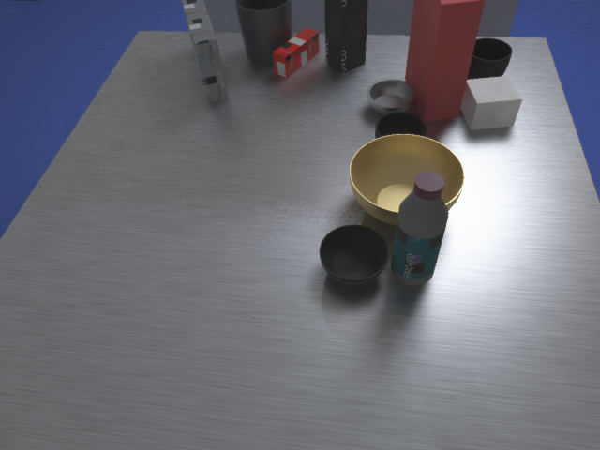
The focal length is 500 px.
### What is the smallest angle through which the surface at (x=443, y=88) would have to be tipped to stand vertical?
roughly 0°

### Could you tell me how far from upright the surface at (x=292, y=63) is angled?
roughly 0°

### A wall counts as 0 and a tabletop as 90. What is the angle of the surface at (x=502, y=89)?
roughly 90°

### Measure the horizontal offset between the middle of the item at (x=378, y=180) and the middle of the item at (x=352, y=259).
roughly 0.130 meters

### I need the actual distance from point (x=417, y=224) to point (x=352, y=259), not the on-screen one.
roughly 0.132 meters

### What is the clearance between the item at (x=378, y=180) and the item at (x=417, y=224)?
roughly 0.010 meters

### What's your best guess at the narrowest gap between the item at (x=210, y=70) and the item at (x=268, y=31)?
roughly 0.054 meters

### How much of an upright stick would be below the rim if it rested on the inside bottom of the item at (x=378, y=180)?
roughly 0.060 meters

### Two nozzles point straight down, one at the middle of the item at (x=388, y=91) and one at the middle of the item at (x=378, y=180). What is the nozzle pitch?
roughly 0.220 meters

